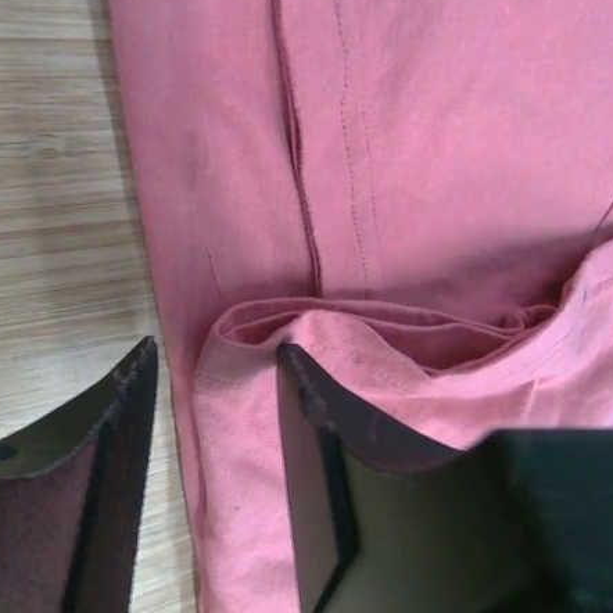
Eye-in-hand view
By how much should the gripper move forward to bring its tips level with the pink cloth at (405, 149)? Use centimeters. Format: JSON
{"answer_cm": 5.1}
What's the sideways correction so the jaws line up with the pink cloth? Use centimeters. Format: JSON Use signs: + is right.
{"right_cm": 5.5}
